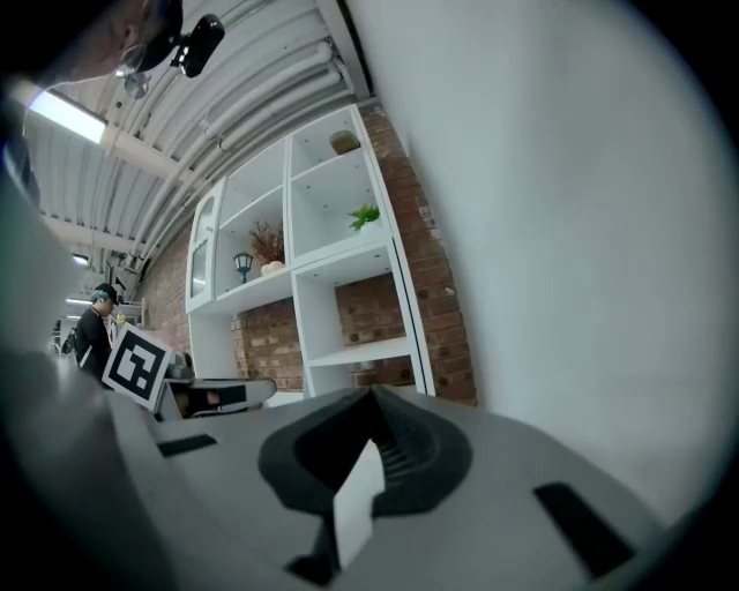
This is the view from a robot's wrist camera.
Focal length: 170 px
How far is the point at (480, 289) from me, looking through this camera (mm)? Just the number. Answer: 390
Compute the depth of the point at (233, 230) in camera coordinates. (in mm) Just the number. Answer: 621
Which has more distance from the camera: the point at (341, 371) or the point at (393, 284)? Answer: point at (393, 284)
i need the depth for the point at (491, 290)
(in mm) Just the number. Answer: 336
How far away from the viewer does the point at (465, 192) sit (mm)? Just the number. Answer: 326
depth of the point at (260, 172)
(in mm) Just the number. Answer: 669
